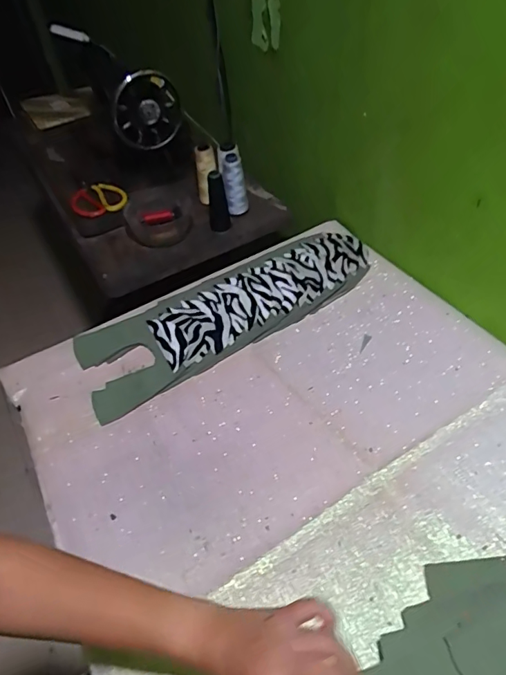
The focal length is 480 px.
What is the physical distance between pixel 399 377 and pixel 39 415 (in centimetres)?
48.5

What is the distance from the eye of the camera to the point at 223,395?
0.636m

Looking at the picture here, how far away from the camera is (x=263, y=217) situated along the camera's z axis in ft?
3.013

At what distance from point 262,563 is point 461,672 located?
196 mm

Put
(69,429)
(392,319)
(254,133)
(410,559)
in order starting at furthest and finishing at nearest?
(254,133) → (392,319) → (69,429) → (410,559)

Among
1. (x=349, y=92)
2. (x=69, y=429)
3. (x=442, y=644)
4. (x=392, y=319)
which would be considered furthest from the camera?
(x=349, y=92)

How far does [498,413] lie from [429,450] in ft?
0.341

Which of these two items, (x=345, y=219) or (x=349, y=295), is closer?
(x=349, y=295)

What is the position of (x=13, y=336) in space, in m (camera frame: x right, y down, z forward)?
(-0.846, -0.004, 1.679)

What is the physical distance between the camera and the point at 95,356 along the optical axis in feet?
2.257

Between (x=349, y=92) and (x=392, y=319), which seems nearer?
(x=392, y=319)

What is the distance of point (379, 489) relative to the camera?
1.751ft

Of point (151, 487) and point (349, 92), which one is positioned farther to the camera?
point (349, 92)

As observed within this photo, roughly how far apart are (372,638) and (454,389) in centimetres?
31.3

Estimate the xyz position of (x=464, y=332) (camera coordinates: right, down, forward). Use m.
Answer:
(0.297, -0.007, 0.666)

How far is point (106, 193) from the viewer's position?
96.3 cm

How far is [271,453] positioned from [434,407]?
0.214 metres

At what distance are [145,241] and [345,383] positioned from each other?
0.470 metres

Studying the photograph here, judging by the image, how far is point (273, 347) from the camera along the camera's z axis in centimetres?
68.8

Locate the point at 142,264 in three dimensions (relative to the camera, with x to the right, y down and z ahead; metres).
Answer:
(-0.201, -0.132, 0.860)

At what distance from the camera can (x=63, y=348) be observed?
70.3cm

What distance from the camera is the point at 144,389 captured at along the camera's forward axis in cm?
65.3

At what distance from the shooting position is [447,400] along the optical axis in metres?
0.607
